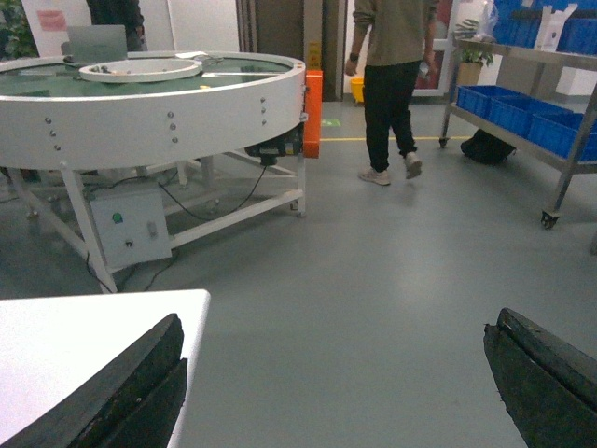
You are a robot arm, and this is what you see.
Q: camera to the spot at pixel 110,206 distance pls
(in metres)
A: Approximately 1.417 m.
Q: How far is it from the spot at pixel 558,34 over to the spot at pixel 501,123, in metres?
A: Approximately 0.594 m.
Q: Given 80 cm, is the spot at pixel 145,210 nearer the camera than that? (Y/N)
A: N.
